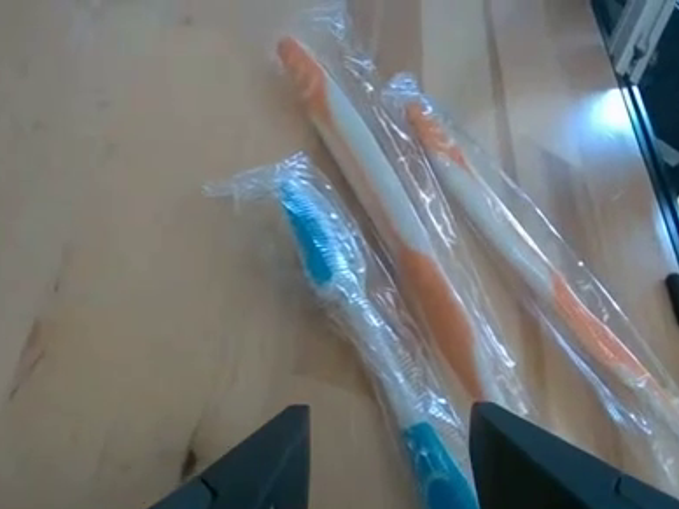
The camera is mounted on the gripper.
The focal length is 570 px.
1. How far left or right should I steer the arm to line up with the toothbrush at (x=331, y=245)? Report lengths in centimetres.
1.4 centimetres to the left
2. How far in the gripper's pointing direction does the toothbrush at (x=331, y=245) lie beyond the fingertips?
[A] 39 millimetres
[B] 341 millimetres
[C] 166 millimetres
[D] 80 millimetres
[A]
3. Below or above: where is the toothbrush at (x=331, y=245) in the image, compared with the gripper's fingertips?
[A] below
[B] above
[B]
